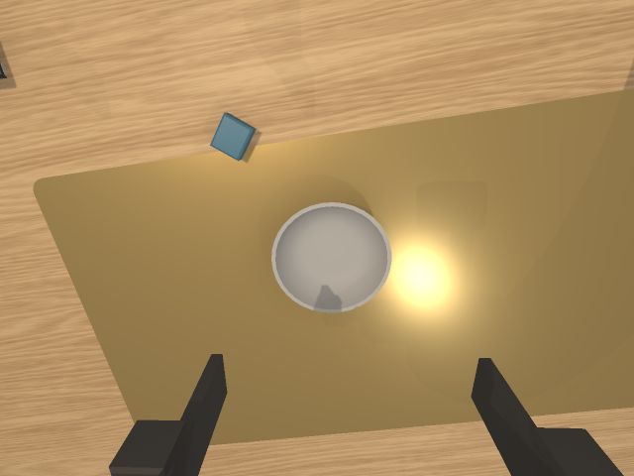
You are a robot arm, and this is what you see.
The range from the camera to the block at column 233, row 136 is 229 millimetres.
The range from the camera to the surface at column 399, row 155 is 244 millimetres.
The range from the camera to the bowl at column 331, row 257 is 269 millimetres.
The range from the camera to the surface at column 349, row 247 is 265 millimetres.
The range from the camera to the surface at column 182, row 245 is 272 millimetres.
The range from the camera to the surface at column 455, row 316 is 290 millimetres.
